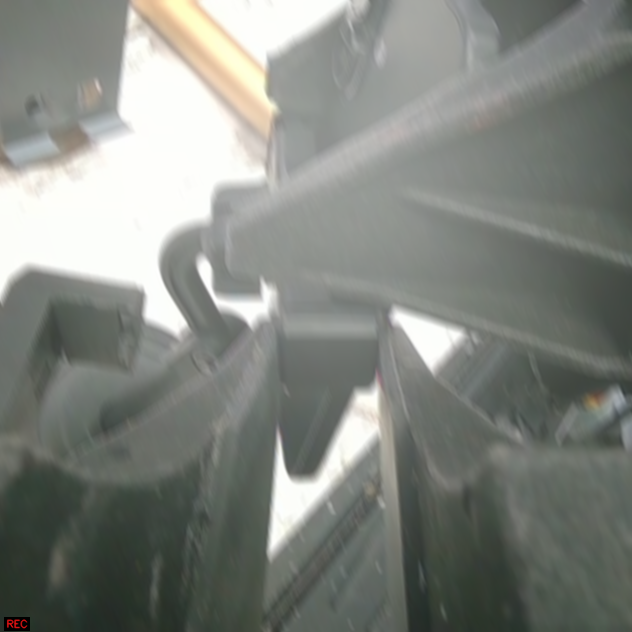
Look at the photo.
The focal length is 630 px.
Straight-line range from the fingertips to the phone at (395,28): 7.2 cm.
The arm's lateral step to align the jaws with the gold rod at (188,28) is 10.5 cm left.
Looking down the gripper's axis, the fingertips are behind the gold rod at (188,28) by 29.9 cm.
